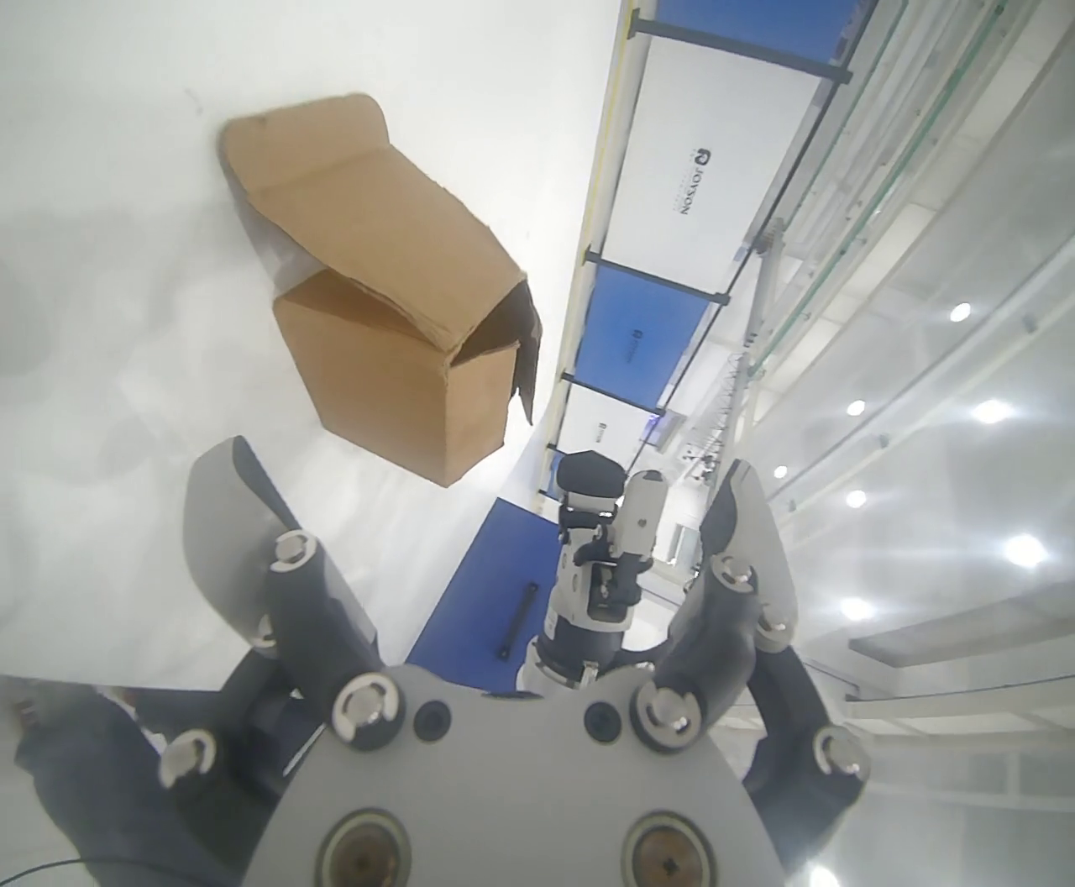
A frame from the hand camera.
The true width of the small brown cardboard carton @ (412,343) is 10 cm.
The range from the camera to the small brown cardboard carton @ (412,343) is 15 cm.
